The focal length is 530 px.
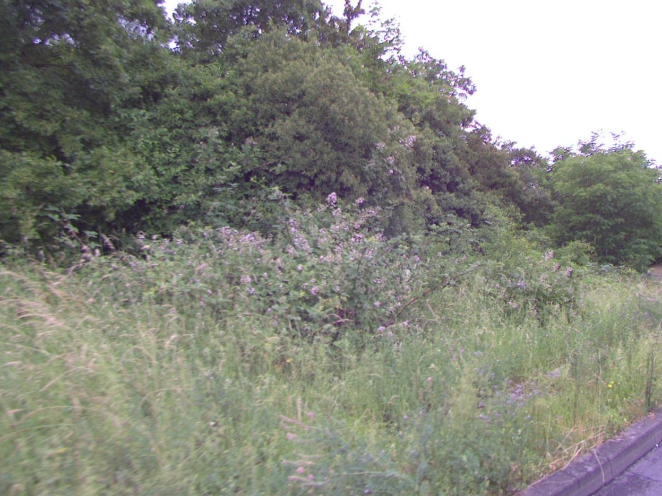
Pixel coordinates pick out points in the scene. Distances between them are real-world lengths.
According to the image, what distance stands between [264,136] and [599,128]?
1769cm

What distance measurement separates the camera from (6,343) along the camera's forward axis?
3.94m

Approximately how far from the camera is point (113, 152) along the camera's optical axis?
8604 millimetres

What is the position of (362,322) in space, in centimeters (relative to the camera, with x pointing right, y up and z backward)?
(35, -79, -577)

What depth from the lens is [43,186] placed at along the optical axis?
7180 mm

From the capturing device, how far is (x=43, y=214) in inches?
284

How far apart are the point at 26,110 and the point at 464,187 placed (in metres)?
13.1

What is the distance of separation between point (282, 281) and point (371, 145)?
3.99m

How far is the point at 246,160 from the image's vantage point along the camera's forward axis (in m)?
8.84

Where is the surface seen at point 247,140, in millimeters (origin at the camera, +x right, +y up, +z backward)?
(-1390, 1719, -8815)

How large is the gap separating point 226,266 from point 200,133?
3475 millimetres

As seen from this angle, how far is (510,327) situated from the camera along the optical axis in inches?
304

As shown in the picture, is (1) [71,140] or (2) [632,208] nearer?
(1) [71,140]

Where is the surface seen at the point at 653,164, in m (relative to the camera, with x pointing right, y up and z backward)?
(12.81, 3.19, -20.74)

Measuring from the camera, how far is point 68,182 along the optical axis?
24.1 feet

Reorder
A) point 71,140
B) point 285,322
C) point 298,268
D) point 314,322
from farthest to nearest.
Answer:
point 71,140, point 298,268, point 314,322, point 285,322

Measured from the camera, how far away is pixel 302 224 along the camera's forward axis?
7.68 metres

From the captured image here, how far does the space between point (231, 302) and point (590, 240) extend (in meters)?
15.0

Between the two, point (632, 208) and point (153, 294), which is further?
point (632, 208)

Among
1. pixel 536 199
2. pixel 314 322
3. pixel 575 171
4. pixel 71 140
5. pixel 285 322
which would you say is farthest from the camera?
pixel 536 199

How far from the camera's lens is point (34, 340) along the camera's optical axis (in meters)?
4.01

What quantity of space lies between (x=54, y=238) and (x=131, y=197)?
1216mm

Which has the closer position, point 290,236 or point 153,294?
point 153,294
